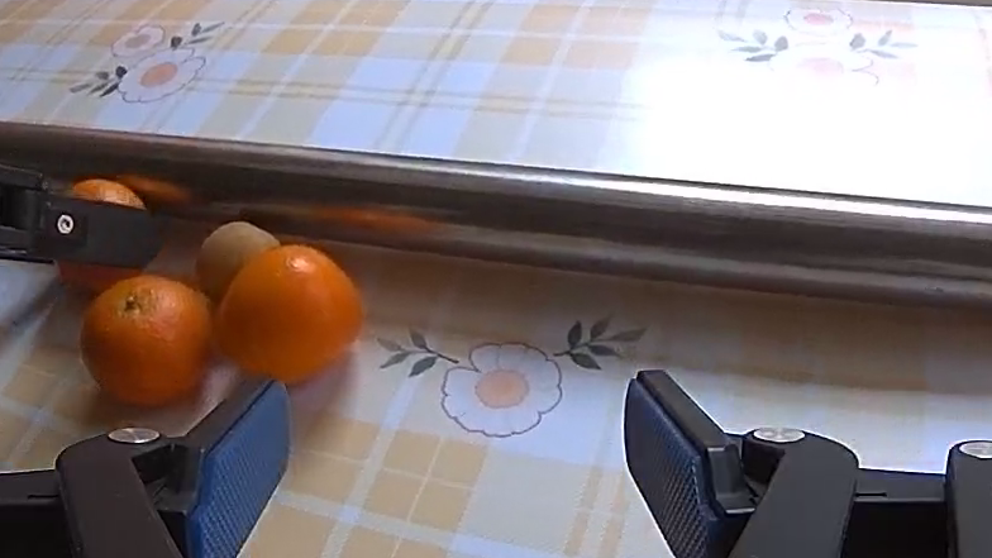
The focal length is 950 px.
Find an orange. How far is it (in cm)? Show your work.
Pixel: (294, 310)
Endpoints: (239, 268), (332, 361)
Apparent size = √((332 − 239)² + (361 − 268)²) = 132 px
True size ≈ 3.5 cm
Depth = focal length × true size ÷ apparent size = 950 × 3.5 ÷ 132 = 25.2 cm
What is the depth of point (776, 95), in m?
0.307
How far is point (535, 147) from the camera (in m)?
0.309
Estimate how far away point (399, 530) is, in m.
0.212
